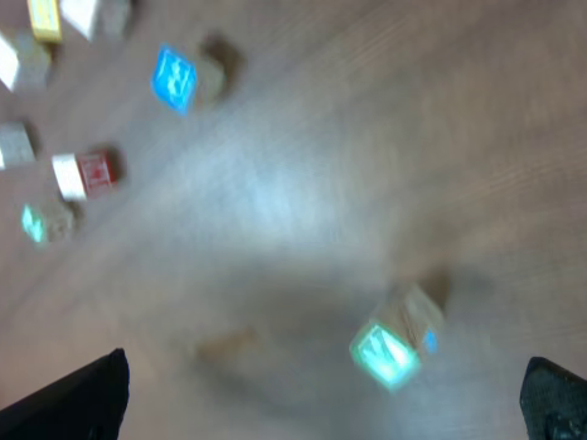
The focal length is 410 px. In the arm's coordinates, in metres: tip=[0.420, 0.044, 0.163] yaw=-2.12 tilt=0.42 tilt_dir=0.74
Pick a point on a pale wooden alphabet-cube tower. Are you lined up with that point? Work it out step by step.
Pale wooden alphabet-cube tower: pixel (19, 58)
Where the gripper would land: (439, 203)
Gap right in the picture ~ -0.328 m
Gap up in the picture ~ 0.090 m
Picture right, in the arm's axes = (cos(yaw), sin(yaw)) = (cos(-2.12), sin(-2.12)) = (-0.522, -0.853)
Picture up, in the arm's axes = (-sin(yaw), cos(yaw)) = (0.853, -0.522)
Move = gap right * picture right + gap up * picture up = -0.328 * (-0.522, -0.853) + 0.090 * (0.853, -0.522) = (0.248, 0.233) m
New position = tip + move = (0.420, 0.044) + (0.248, 0.233) = (0.668, 0.277) m
Length of the move = sqrt(0.248**2 + 0.233**2) = 0.340 m
Lined up (within 0.02 m)? 0.340 >= 0.02, so no
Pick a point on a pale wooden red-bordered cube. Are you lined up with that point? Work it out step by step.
Pale wooden red-bordered cube: pixel (83, 170)
Where the gripper would land: (439, 203)
Gap right in the picture ~ -0.282 m
Gap up in the picture ~ 0.003 m
Picture right, in the arm's axes = (cos(yaw), sin(yaw)) = (cos(-2.12), sin(-2.12)) = (-0.522, -0.853)
Picture up, in the arm's axes = (-sin(yaw), cos(yaw)) = (0.853, -0.522)
Move = gap right * picture right + gap up * picture up = -0.282 * (-0.522, -0.853) + 0.003 * (0.853, -0.522) = (0.150, 0.239) m
New position = tip + move = (0.420, 0.044) + (0.150, 0.239) = (0.570, 0.283) m
Length of the move = sqrt(0.150**2 + 0.239**2) = 0.282 m
Lined up (within 0.02 m)? 0.282 >= 0.02, so no
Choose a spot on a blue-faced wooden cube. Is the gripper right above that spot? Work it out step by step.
Blue-faced wooden cube: pixel (175, 75)
Where the gripper would land: (439, 203)
Gap right in the picture ~ -0.165 m
Gap up in the picture ~ 0.074 m
Picture right, in the arm's axes = (cos(yaw), sin(yaw)) = (cos(-2.12), sin(-2.12)) = (-0.522, -0.853)
Picture up, in the arm's axes = (-sin(yaw), cos(yaw)) = (0.853, -0.522)
Move = gap right * picture right + gap up * picture up = -0.165 * (-0.522, -0.853) + 0.074 * (0.853, -0.522) = (0.149, 0.102) m
New position = tip + move = (0.420, 0.044) + (0.149, 0.102) = (0.569, 0.146) m
Length of the move = sqrt(0.149**2 + 0.102**2) = 0.181 m
Lined up (within 0.02 m)? 0.181 >= 0.02, so no
